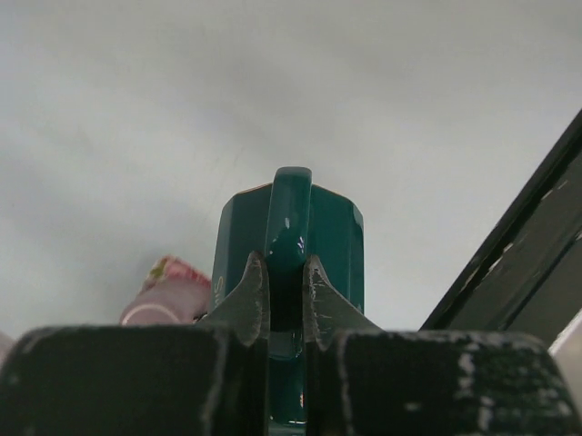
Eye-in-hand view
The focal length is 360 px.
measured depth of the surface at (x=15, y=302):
47.2 cm
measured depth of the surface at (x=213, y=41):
42.5 cm
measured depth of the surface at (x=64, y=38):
43.4 cm
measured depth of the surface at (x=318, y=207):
17.8 cm
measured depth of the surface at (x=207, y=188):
44.3 cm
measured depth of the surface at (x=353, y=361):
3.3 cm
